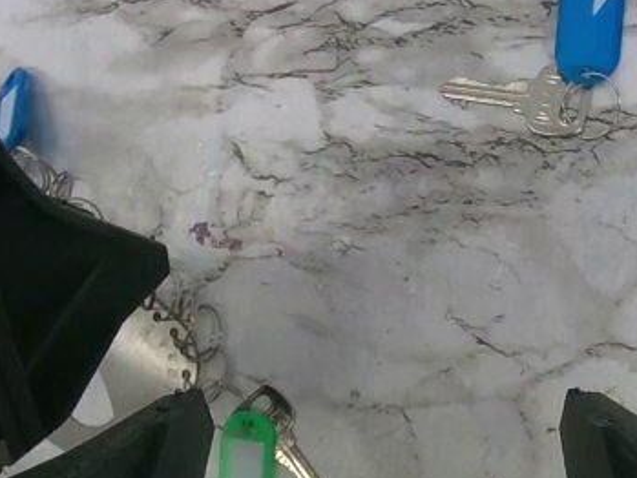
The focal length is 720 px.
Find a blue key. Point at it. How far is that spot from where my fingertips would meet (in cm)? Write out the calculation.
Where the fingertips would meet: pixel (380, 413), depth ≈ 14.9 cm
Blue key: pixel (592, 11), depth ≈ 23.9 cm
Forward = object depth − fingertip depth = 23.9 − 14.9 = 9.0 cm
Right of the fingertips ≈ 6.7 cm
Down from the fingertips ≈ -12.3 cm
Straight-line distance = √(forward² + right² + down²) = √(9.0² + 6.7² + (-12.3)²) = 16.6 cm
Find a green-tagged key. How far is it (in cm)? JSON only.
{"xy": [250, 436], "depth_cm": 27.4}
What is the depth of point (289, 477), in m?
0.270
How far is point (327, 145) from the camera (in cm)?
27.2
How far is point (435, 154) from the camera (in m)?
0.259
